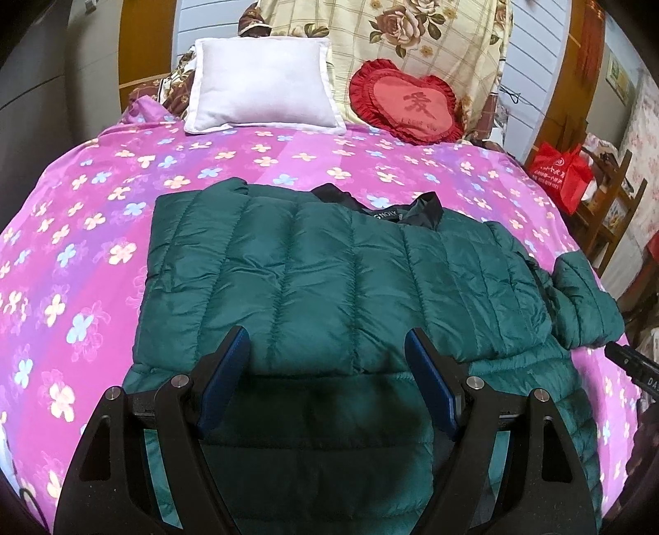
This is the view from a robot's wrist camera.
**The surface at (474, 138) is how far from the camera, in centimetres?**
77.3 centimetres from the camera.

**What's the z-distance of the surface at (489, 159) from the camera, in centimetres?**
Close to 71.1 centimetres.

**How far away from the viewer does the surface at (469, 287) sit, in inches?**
Roughly 8.2 inches from the viewpoint.

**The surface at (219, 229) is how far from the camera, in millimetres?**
Close to 190 millimetres.

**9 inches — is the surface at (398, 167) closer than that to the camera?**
no

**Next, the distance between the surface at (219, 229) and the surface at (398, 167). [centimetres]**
Somewhere around 41.6 centimetres.

